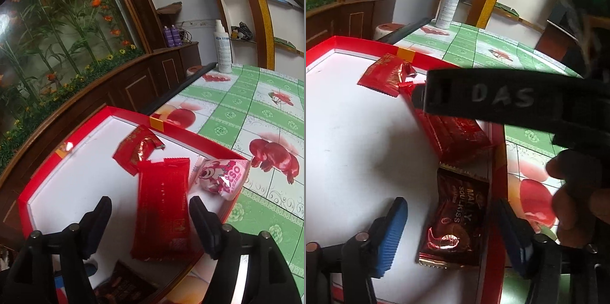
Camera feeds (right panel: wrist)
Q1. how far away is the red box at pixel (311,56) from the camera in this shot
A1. 0.159 m

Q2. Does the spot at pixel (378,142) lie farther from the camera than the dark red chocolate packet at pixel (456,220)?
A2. Yep

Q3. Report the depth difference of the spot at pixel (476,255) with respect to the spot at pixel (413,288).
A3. 0.025 m

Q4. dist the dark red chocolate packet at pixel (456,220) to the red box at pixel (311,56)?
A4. 0.264 m

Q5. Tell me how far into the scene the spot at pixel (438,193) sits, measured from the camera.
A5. 0.141 m

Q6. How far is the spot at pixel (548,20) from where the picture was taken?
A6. 1.035 m

